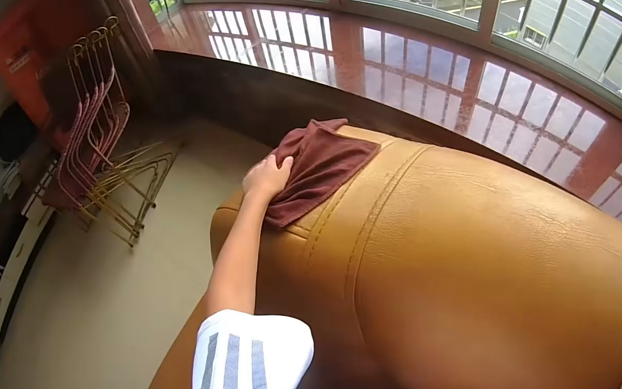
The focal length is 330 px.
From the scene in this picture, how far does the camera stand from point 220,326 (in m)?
0.24

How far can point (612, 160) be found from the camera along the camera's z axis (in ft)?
2.56

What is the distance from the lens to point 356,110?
109.9 cm

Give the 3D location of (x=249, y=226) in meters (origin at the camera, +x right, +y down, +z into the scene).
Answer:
(-0.077, 0.038, 0.404)

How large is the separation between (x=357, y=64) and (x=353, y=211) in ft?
4.94

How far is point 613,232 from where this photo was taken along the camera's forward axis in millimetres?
280

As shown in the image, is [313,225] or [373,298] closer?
[373,298]

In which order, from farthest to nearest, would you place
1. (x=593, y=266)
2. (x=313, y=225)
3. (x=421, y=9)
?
(x=421, y=9)
(x=313, y=225)
(x=593, y=266)

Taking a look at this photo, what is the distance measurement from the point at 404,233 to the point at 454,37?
3.719 feet

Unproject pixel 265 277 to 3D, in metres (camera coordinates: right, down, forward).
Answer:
(-0.069, 0.120, 0.469)

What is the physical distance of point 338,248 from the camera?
41.3 cm

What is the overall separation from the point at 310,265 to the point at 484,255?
223 mm

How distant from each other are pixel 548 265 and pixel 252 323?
323 mm

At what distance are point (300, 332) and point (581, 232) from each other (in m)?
0.36

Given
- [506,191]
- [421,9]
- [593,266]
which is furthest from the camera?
[421,9]

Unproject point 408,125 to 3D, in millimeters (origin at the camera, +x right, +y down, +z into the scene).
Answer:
(298, -223, 975)

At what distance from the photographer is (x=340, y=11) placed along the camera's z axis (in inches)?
54.73

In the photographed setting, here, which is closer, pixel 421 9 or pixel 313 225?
pixel 313 225

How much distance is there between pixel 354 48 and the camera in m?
1.60

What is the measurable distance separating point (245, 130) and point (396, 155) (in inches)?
54.99

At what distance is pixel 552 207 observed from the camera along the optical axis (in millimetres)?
334

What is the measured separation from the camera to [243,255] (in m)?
0.36
